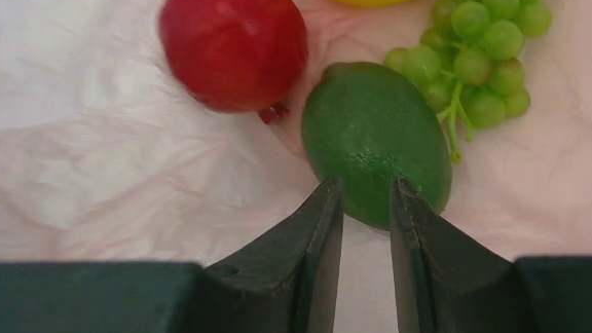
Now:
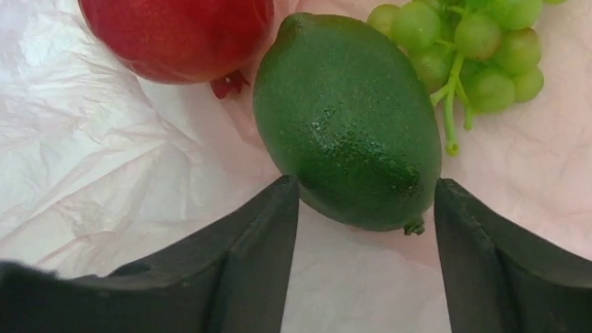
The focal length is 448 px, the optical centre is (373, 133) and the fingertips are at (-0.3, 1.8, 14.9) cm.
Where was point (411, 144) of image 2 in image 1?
[423, 156]
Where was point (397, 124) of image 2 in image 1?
[411, 142]
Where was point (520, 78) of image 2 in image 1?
[509, 98]
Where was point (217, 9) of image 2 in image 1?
[267, 54]
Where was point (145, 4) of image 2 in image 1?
[214, 52]
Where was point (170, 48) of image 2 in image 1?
[231, 85]
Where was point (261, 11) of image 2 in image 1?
[300, 53]
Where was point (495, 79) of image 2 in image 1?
[489, 100]
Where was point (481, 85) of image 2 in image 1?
[477, 106]
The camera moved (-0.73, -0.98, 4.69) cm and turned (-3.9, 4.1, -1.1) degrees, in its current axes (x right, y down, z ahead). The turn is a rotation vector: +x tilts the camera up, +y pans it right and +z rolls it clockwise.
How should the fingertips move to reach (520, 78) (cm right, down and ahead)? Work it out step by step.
Match in image 1: (509, 98)
Lens distortion: small
Without the rotation = (509, 98) rotated by (3.9, -4.1, 1.1) degrees = (476, 70)
Disparity in x = 476 - 520 = -44 px
Pixels from centre = 476 - 373 = 103 px
Depth = (focal length · move right - pixels from centre · move ahead) / disparity = (448 · (-0.73) - 103 · 4.69) / (-44) = (-327.04 - 483.07) / (-44) = -810.11 / (-44) = 18.4 cm
Right of the camera = (x - centre x) · depth / focal length = (520 - 373) · 18.4 / 448 = 6.0 cm
Down from the camera = (y - centre y) · depth / focal length = (78 - 133) · 18.4 / 448 = -2.3 cm
From the fingertips = (right, down, depth) - fingertips = (6.0, -2.3, 18.4) - (-0.3, 1.8, 14.9) = (6.3, -4.1, 3.5) cm
If I closed now, would that point be between the fingertips? no
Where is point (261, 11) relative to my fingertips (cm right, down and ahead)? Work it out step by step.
Match in image 1: (300, 53)
Lens distortion: small
Without the rotation = (300, 53) rotated by (3.9, -4.1, 1.1) degrees = (267, 18)
Disparity in y = 18 - 11 = 7 px, too small to triangulate
Depth ≈ 16.9 cm
Right of the camera = (x - centre x) · depth / focal length = (261 - 373) · 16.9 / 448 = -4.2 cm
Down from the camera = (y - centre y) · depth / focal length = (11 - 133) · 16.9 / 448 = -4.6 cm
From the fingertips = (right, down, depth) - fingertips = (-4.2, -4.6, 16.9) - (-0.3, 1.8, 14.9) = (-3.9, -6.4, 2.0) cm
If I closed now, would that point be between the fingertips? no
